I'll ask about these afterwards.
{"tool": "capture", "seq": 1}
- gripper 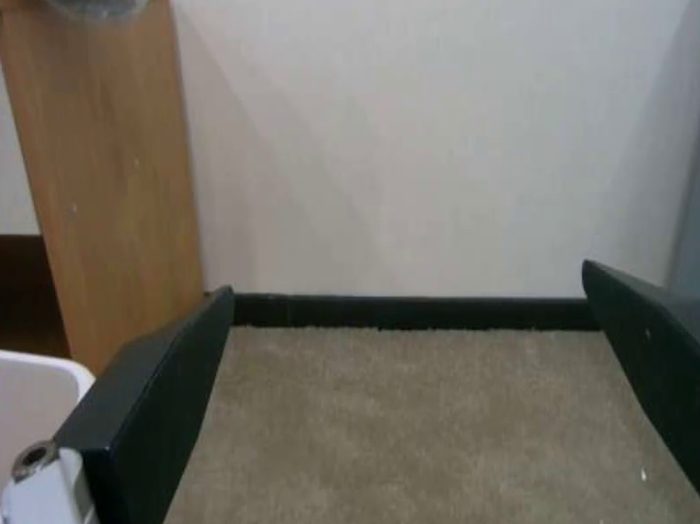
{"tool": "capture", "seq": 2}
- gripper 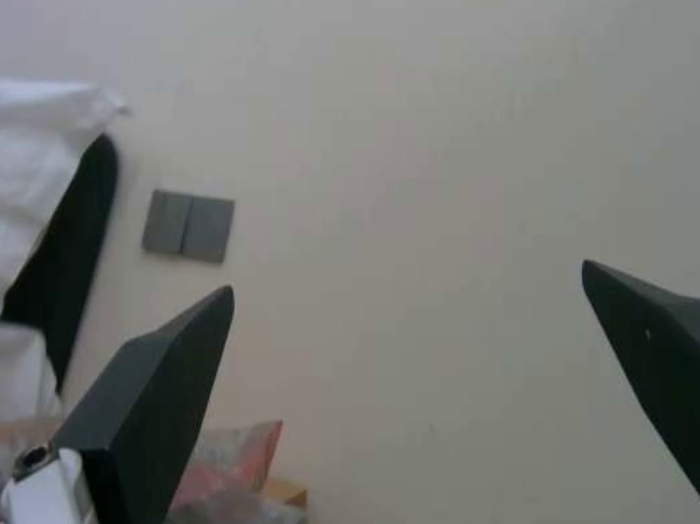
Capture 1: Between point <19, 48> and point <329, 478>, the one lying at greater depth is point <329, 478>.
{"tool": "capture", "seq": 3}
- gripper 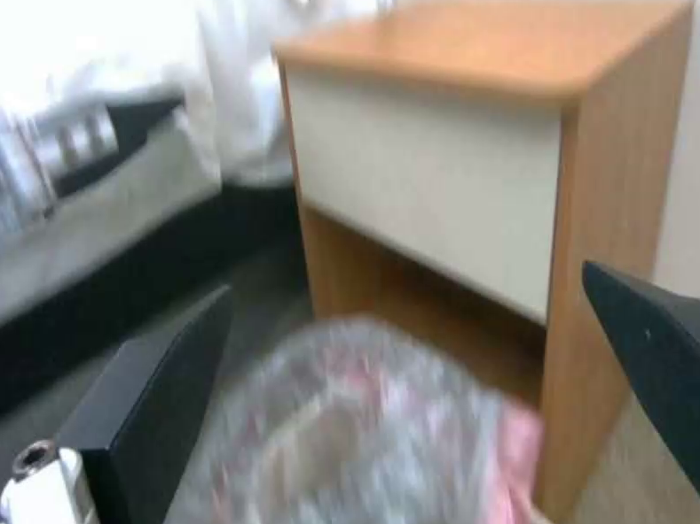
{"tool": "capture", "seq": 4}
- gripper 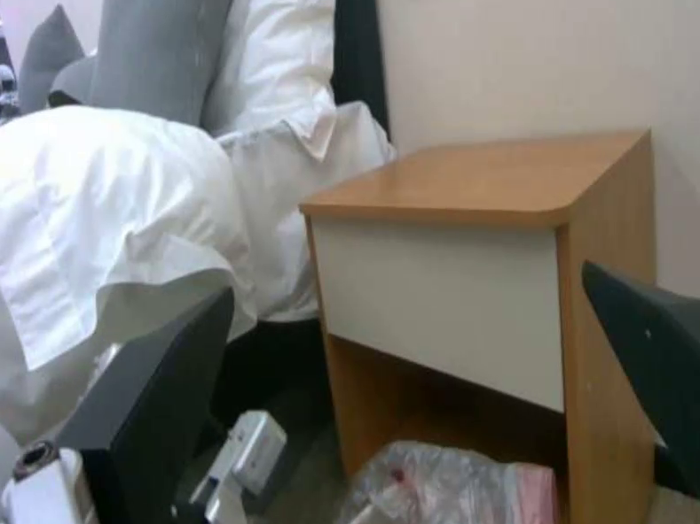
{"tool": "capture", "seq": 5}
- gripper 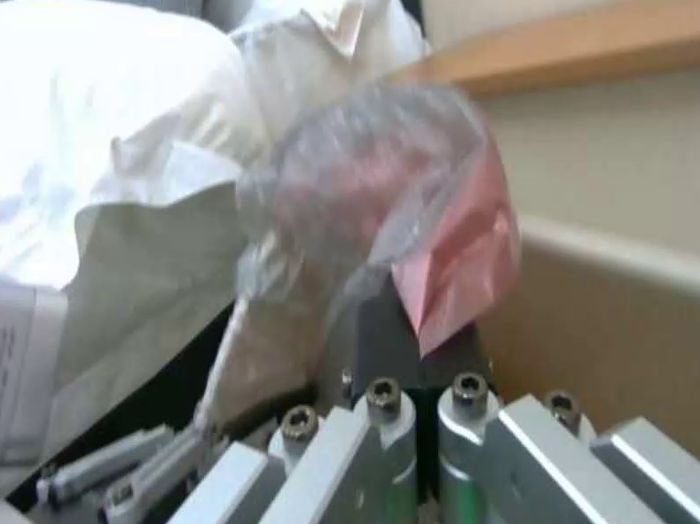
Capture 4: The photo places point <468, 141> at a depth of thirty-two inches.
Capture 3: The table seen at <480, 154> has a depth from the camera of fifteen inches.
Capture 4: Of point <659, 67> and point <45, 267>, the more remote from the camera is point <659, 67>.
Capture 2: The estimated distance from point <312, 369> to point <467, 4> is twenty-two inches.
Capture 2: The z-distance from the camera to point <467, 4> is thirty inches.
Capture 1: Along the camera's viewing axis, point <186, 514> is twenty-three inches out.
